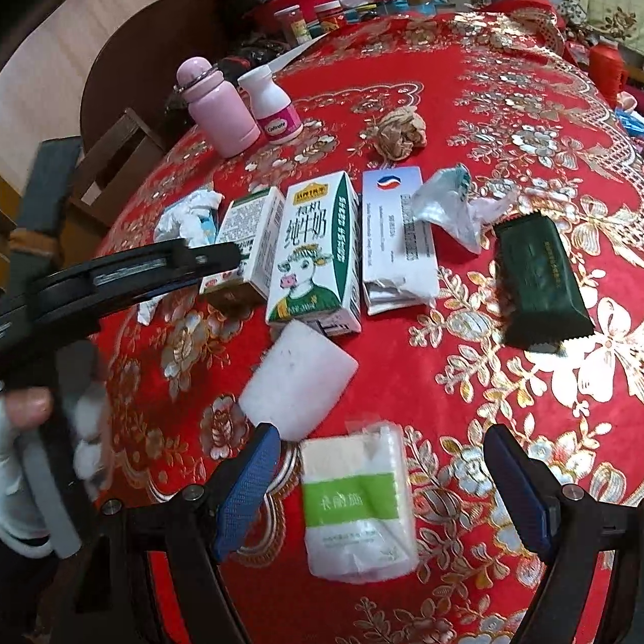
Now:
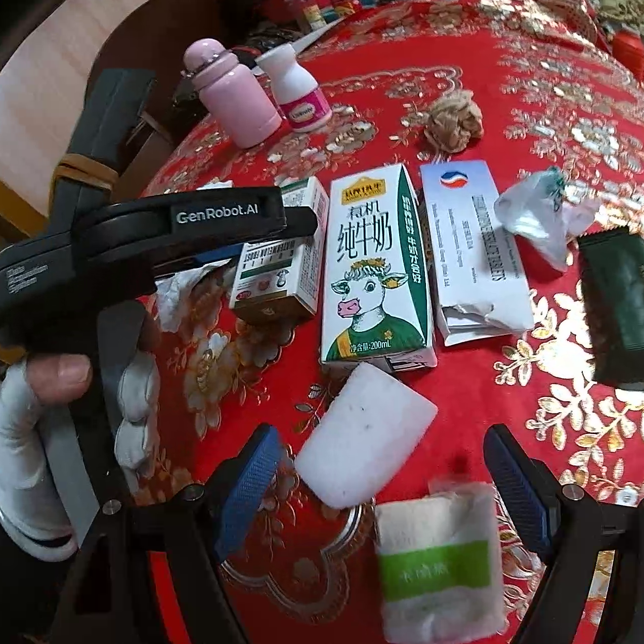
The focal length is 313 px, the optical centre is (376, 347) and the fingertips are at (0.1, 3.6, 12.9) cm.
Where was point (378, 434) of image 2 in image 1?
[305, 380]
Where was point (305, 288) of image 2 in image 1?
[258, 276]
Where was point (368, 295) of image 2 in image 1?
[303, 271]
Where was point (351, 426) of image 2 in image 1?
[281, 372]
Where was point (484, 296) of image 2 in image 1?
[398, 272]
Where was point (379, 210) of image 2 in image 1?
[320, 208]
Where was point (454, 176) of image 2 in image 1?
[389, 179]
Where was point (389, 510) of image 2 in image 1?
[311, 443]
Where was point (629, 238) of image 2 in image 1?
[539, 221]
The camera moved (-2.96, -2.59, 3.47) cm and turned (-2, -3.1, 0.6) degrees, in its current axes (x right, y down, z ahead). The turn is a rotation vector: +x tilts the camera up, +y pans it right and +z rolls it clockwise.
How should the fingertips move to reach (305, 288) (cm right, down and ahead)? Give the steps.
Same point in image 1: (258, 276)
Lens distortion: too large to triangulate
Estimated depth ≈ 17.7 cm
Right of the camera ≈ -4.1 cm
Down from the camera ≈ -3.5 cm
From the fingertips = (right, down, depth) - fingertips = (-4.1, -3.5, 17.7) - (0.1, 3.6, 12.9) = (-4.2, -7.1, 4.8) cm
If I closed now, would that point be between the fingertips? no
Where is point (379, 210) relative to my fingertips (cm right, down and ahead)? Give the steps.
Same point in image 1: (320, 208)
Lens distortion: too large to triangulate
Estimated depth ≈ 15.3 cm
Right of the camera ≈ 0.2 cm
Down from the camera ≈ -7.2 cm
From the fingertips = (right, down, depth) - fingertips = (0.2, -7.2, 15.3) - (0.1, 3.6, 12.9) = (0.1, -10.8, 2.4) cm
If I closed now, would that point be between the fingertips? no
